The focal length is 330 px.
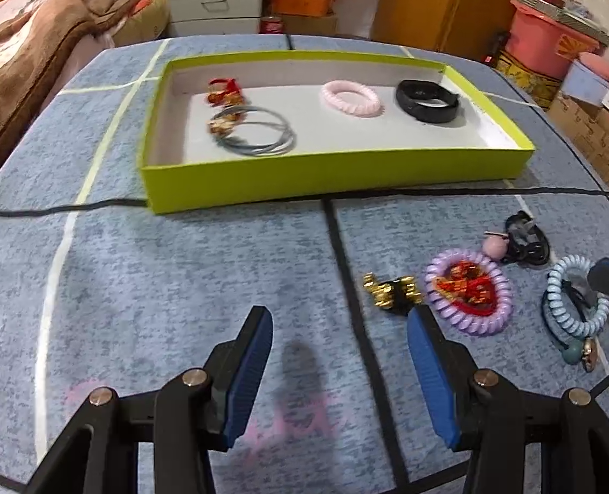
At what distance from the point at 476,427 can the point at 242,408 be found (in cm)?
5.8

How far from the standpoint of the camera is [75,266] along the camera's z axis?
14.8 centimetres

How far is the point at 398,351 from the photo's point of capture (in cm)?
14.1

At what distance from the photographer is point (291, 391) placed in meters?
0.128

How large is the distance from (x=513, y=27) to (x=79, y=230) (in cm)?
126.9

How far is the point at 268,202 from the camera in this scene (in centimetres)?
18.8

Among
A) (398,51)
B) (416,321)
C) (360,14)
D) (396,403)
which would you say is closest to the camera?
(416,321)

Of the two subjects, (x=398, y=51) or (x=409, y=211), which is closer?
(x=409, y=211)

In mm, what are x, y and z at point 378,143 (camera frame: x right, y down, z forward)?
(54, -76, 231)

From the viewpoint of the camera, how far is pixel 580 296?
0.161 m

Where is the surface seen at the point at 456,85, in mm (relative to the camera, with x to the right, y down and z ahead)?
(152, -164, 282)

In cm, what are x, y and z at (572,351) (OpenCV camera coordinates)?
(14.8, 6.3, 13.5)

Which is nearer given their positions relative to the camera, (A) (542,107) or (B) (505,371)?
(B) (505,371)

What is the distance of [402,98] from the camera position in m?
0.259

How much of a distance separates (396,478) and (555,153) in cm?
34.4

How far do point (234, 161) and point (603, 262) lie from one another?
224 millimetres

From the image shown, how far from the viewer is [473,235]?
0.621 feet

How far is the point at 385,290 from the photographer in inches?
5.92

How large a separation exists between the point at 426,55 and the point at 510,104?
135 mm

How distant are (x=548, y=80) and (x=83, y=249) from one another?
1265 mm

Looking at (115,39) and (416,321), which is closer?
(416,321)

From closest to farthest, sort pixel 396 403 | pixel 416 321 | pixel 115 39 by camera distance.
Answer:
1. pixel 416 321
2. pixel 396 403
3. pixel 115 39

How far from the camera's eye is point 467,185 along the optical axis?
8.59 inches
